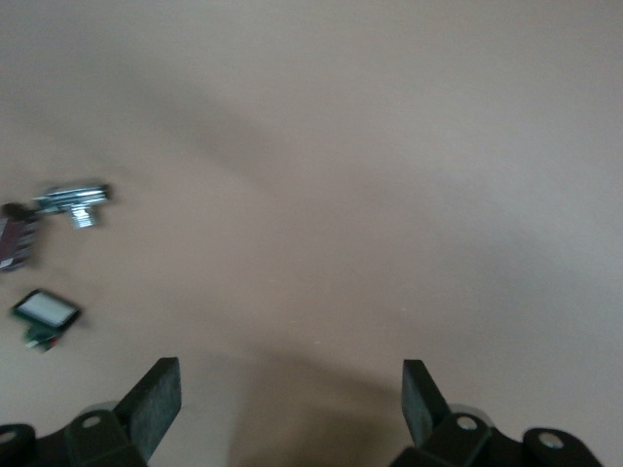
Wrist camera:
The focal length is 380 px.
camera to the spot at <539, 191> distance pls 0.333 m
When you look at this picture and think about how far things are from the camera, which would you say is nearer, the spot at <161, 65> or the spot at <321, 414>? the spot at <161, 65>
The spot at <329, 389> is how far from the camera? 0.419 m
